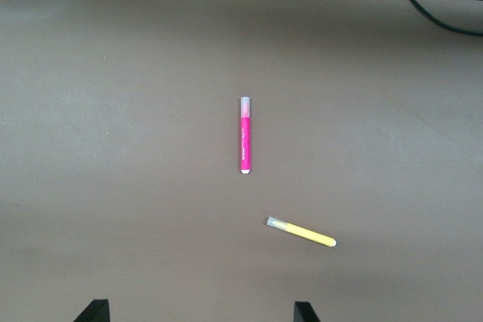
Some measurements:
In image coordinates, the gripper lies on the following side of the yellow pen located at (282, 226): left.
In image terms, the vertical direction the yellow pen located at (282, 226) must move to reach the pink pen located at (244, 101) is up.
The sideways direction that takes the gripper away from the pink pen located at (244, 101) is left.
